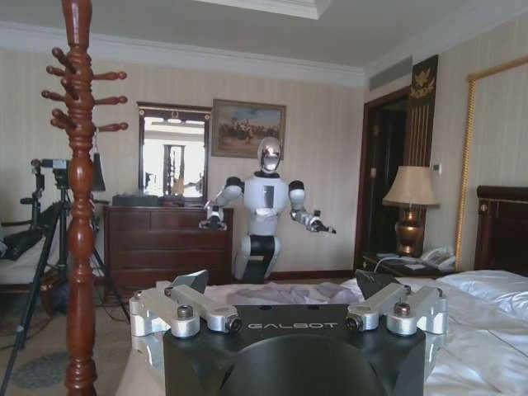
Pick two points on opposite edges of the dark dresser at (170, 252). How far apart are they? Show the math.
Real span ≈ 114.3 cm
Edges: (105, 252), (230, 252)
Span in pixels = 230 − 105 = 125 px
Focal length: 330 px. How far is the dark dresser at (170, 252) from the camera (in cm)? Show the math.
Distance = focal length × real span / span in pixels = 330 × 114.3 / 125 = 301.8 cm
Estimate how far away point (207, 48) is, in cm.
339.0
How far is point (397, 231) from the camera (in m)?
2.683
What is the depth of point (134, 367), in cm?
96.6
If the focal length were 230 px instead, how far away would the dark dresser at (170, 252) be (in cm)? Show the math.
Distance = focal length × real span / span in pixels = 230 × 114.3 / 125 = 210.3 cm
